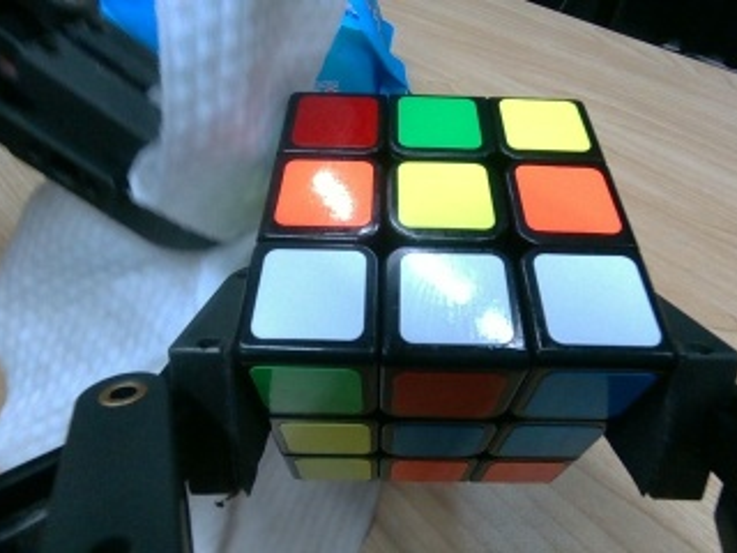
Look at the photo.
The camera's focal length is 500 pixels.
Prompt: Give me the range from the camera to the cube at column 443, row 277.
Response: About 2.8 inches.

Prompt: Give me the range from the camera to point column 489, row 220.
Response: About 3.0 inches.

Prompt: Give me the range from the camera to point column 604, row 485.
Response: About 6.0 inches.

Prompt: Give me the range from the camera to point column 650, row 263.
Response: About 8.7 inches.

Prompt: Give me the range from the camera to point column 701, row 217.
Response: About 9.7 inches.

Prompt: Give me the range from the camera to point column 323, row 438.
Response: About 3.3 inches.

